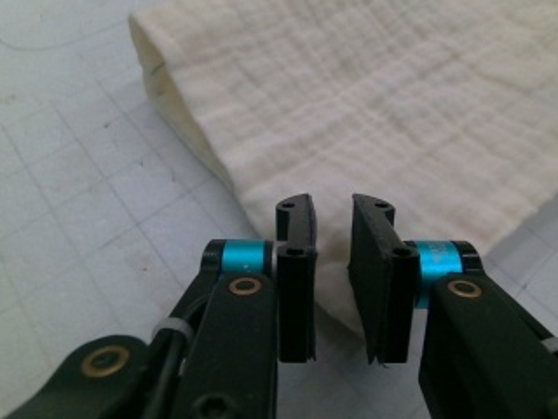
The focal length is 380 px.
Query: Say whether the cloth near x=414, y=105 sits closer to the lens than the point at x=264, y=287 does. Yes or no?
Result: no
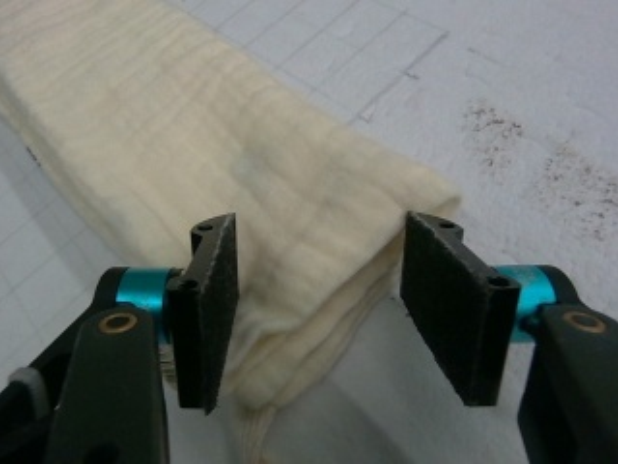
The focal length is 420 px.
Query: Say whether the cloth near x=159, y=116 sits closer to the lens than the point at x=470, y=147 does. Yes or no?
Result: no
